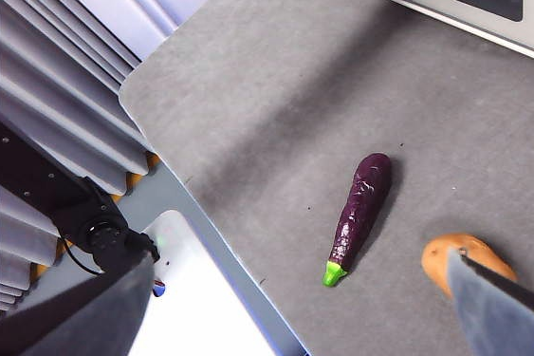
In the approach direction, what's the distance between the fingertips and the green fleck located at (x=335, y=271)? 296 millimetres.
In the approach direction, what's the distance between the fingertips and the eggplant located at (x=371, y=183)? 344 millimetres.
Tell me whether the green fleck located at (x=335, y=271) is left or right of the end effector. Right.
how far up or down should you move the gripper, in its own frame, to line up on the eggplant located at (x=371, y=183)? Down 111 millimetres.
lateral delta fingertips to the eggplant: Right 76 millimetres.
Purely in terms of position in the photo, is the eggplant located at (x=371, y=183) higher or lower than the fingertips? Higher.
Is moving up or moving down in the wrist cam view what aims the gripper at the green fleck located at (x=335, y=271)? Down.
